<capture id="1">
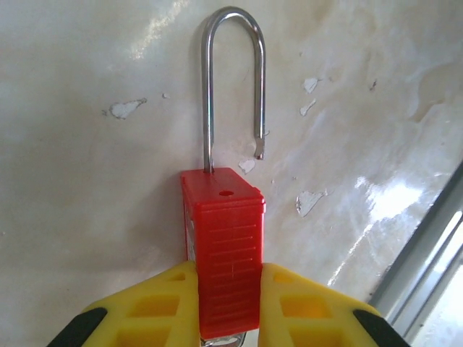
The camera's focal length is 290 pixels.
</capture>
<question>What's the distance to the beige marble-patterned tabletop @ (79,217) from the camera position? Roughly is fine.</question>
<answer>around 10 cm</answer>
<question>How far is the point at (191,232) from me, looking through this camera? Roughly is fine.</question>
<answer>around 9 cm</answer>
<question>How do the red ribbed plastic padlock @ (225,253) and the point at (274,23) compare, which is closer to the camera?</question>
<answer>the red ribbed plastic padlock @ (225,253)</answer>
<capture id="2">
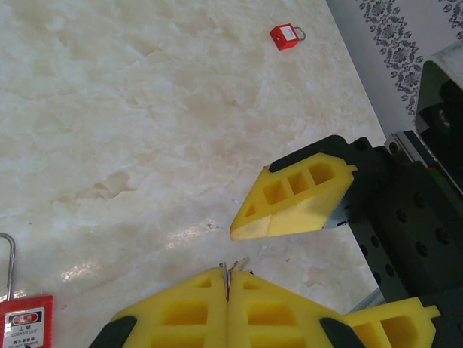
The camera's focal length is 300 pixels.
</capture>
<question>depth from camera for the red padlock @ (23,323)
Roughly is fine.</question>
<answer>around 23 cm</answer>
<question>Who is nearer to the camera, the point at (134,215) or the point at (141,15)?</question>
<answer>the point at (134,215)</answer>
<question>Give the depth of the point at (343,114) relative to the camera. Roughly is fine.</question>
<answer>around 60 cm</answer>
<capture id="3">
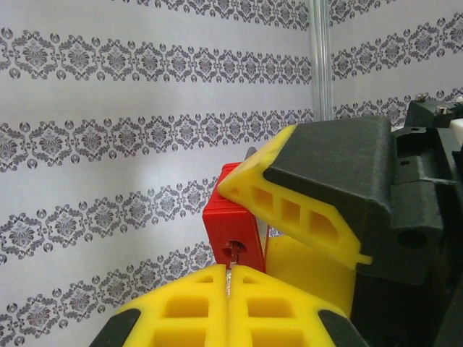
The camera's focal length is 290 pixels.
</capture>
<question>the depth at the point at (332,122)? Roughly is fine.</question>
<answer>around 11 cm</answer>
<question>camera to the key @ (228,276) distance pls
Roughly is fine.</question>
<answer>around 9 cm</answer>
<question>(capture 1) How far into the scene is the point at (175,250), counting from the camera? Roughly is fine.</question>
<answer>around 12 cm</answer>
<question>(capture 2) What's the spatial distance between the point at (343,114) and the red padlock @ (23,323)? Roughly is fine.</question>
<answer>around 59 cm</answer>
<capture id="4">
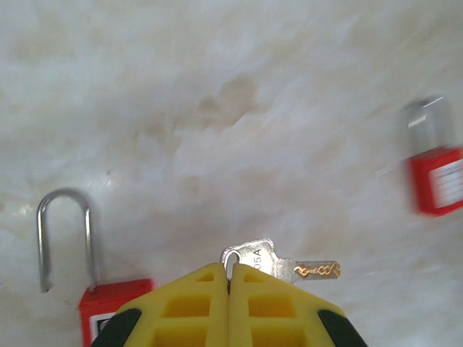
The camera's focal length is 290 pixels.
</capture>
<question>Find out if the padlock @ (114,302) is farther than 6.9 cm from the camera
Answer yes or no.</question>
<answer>yes</answer>
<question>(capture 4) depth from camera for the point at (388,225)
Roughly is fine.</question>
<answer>around 22 cm</answer>
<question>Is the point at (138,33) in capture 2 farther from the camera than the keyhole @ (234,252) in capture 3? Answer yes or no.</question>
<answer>yes</answer>
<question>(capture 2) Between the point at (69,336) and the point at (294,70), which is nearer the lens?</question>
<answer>the point at (69,336)</answer>
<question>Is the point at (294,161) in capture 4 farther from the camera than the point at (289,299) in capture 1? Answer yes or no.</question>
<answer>yes</answer>
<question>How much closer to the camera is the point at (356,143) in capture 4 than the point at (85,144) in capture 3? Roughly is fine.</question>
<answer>26 cm</answer>
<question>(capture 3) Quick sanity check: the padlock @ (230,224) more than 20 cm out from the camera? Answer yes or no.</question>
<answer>no</answer>
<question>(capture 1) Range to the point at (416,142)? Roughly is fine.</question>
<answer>around 18 cm</answer>
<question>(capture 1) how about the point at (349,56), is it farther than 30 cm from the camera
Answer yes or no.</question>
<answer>no</answer>
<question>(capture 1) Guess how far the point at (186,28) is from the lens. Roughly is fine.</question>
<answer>around 10 cm</answer>
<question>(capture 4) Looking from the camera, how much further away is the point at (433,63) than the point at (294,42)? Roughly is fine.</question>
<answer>around 3 cm</answer>
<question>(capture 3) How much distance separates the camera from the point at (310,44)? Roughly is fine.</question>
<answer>around 75 cm</answer>
